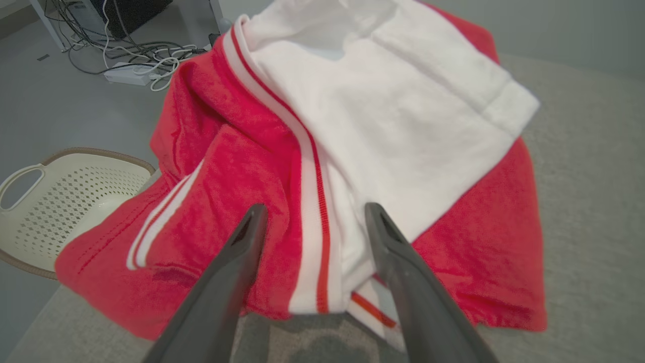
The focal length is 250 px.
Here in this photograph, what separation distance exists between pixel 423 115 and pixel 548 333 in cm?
10.6

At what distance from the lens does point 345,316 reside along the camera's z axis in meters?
0.11

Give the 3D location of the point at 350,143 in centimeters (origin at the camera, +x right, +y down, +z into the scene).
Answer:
(1.2, -2.1, 10.5)

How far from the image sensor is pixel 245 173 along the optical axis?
0.364 ft

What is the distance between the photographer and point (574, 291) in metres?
0.11

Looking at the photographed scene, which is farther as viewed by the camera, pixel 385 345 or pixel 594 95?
pixel 594 95

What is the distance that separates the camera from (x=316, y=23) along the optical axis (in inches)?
4.34

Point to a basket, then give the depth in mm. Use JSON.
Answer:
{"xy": [65, 201], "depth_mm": 550}

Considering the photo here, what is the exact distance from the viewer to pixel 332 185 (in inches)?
4.08

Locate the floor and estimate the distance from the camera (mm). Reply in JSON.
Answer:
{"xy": [75, 116], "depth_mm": 868}

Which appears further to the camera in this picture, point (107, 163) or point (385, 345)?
point (107, 163)

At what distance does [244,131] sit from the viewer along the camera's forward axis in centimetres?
12.2

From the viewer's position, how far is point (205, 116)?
126 mm

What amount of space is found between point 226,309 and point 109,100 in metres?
1.23

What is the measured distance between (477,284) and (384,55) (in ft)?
0.34

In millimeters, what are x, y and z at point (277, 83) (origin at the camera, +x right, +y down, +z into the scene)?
(-21, -50, 111)

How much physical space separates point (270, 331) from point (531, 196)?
128 mm

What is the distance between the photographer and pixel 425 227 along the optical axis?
10.2 cm

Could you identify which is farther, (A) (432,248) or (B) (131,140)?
(B) (131,140)
